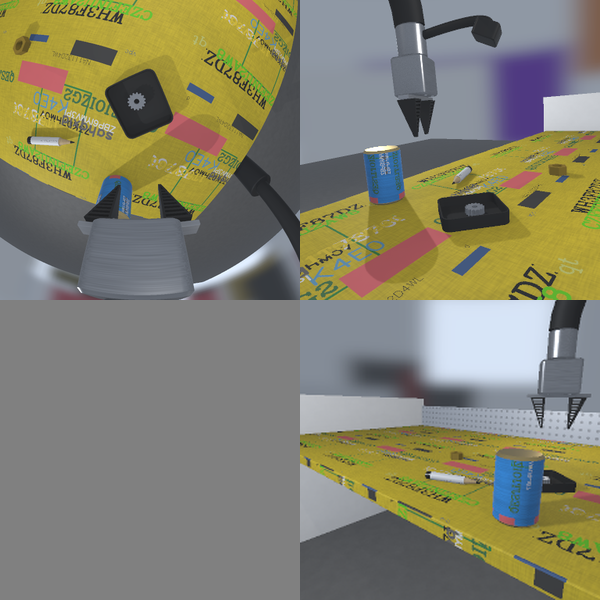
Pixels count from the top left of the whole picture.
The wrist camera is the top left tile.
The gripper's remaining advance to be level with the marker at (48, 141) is 11.7 cm.
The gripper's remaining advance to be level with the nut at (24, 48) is 12.5 cm.
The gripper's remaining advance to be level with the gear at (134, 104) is 12.7 cm.
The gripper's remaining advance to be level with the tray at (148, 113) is 13.8 cm.
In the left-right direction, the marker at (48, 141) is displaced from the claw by 20.5 cm to the left.
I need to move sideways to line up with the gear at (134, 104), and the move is 1.1 cm to the left.
